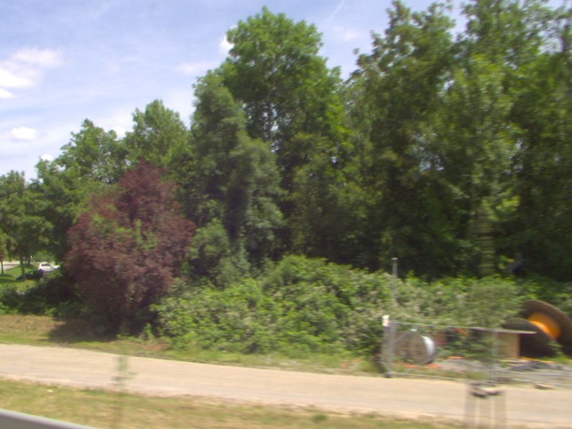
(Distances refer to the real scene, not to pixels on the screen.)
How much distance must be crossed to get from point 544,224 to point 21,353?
2639 centimetres

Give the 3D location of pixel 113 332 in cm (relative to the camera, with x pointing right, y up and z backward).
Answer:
(-947, -619, -2984)

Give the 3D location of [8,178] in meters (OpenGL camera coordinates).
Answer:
(-31.85, 4.12, -61.75)

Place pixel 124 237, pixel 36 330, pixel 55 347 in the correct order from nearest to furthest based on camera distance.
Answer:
1. pixel 55 347
2. pixel 124 237
3. pixel 36 330

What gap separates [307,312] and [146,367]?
8.16 metres

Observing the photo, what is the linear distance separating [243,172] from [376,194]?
36.1ft

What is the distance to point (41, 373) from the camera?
66.5 feet

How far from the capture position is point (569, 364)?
24191 millimetres

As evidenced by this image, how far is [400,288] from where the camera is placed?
93.1 feet

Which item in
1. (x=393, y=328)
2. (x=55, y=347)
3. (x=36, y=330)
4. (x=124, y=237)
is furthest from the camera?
(x=36, y=330)

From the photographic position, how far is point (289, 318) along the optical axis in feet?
87.6

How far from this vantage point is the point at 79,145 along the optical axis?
4737 centimetres

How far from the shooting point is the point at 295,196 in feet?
128

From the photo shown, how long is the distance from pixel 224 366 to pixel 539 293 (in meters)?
15.7

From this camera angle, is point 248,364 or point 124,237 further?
point 124,237

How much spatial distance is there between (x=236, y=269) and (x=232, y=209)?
11.0 feet

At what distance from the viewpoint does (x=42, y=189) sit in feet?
122

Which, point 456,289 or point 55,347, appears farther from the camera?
point 456,289

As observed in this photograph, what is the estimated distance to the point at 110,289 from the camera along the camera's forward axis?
27.1 m

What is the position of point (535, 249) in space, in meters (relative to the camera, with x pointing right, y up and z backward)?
(12.67, -1.83, -31.42)

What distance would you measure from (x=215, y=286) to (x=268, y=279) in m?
5.84

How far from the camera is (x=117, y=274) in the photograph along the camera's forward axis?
26638 mm

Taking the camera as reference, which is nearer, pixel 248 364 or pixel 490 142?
pixel 248 364
